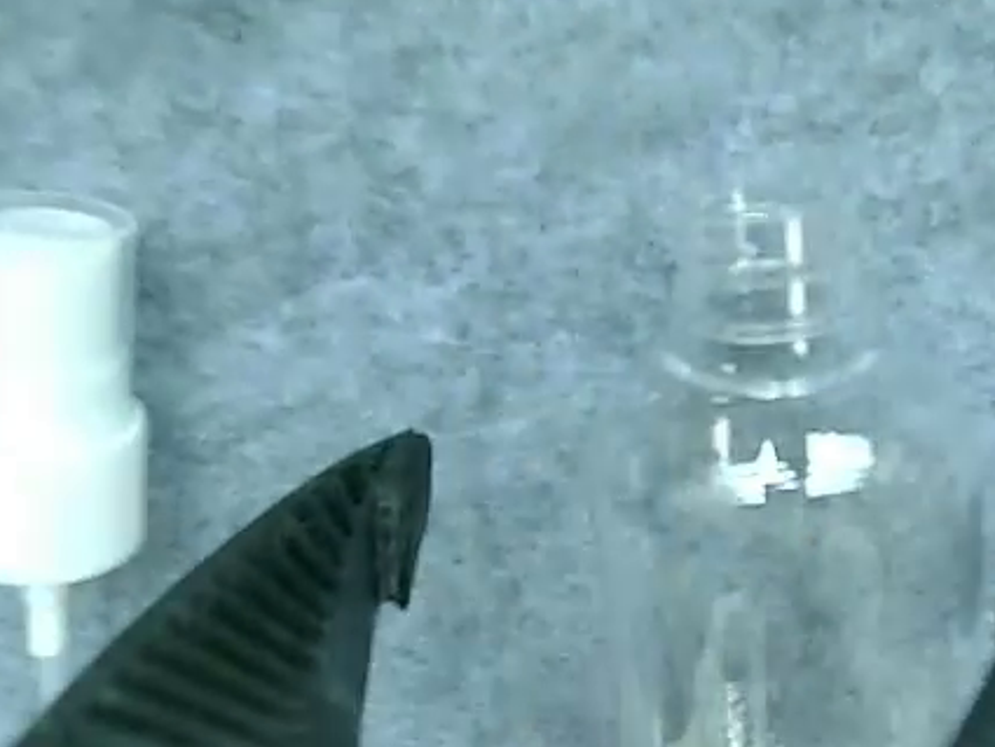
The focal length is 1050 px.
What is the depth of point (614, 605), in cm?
14.4
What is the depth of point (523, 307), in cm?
12.8
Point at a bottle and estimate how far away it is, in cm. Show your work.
Location: (792, 544)
Edge pixels: (598, 517), (979, 508)
Apparent span = sqrt((979 - 598)**2 + (517 - 508)**2) = 381 px
Actual span ~ 5.0 cm
Distance = focal length * actual span / apparent span = 1050 * 5.0 / 381 = 13.8 cm
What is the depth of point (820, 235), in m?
0.125
